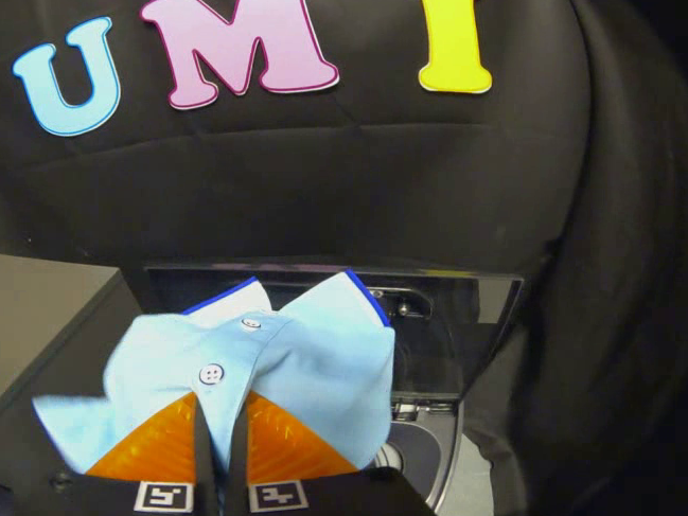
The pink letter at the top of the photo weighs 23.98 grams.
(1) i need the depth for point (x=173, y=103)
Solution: 613 mm
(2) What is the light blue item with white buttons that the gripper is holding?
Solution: It is a piece of clothing that looks like a button-up shirt.
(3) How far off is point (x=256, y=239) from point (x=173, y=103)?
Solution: 428 mm
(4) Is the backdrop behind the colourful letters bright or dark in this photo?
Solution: The backdrop looks dark, nearly black.
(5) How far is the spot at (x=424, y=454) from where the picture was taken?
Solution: 343 mm
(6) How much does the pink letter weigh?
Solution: The pink letter weighs 23.98 grams.
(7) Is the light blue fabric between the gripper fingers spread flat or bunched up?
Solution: Bunched up
